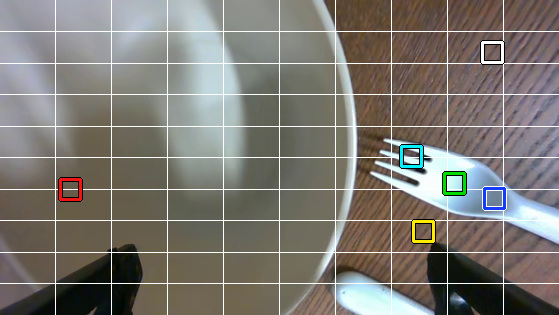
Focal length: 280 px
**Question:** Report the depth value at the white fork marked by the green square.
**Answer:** 12.4 centimeters

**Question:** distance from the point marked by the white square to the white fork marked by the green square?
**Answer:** 5.6 centimeters

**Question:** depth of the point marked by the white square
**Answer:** 11.6 centimeters

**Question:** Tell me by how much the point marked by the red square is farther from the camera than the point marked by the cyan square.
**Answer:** 2.4 centimeters

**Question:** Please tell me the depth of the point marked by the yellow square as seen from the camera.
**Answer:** 13.8 centimeters

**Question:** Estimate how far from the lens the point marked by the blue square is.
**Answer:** 11.8 centimeters

